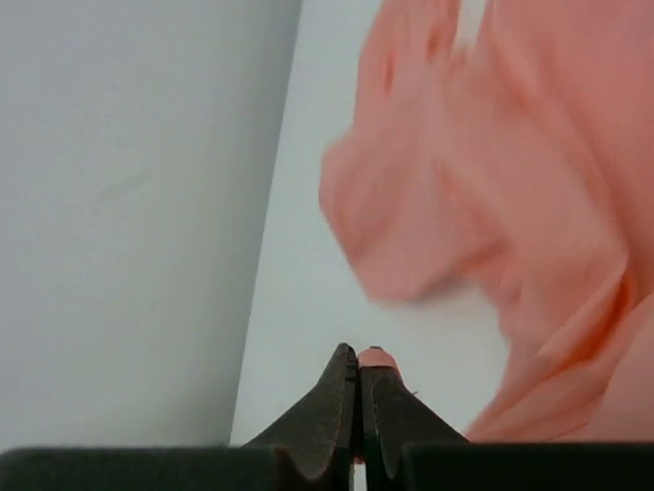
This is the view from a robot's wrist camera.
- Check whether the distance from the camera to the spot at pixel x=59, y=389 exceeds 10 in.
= Yes.
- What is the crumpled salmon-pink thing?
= It is a piece of thin, wrinkled fabric, possibly a garment.
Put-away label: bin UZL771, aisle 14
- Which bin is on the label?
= The label says bin UZL771.
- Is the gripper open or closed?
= Closed, or very nearly so.
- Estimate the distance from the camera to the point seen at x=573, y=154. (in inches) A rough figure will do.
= 9
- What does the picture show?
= A gripper's dark fingers point toward a crumpled salmon-pink cloth on a plain white surface, with a pale grey area to the left.
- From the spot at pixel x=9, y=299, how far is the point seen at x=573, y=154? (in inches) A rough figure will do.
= 25
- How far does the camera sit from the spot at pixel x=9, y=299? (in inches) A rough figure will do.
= 25
